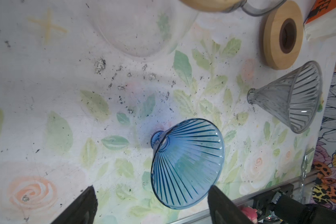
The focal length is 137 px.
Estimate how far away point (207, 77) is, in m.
0.239
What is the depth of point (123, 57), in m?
0.177
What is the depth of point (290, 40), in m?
0.286
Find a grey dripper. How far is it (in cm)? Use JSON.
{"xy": [287, 94], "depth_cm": 20.4}
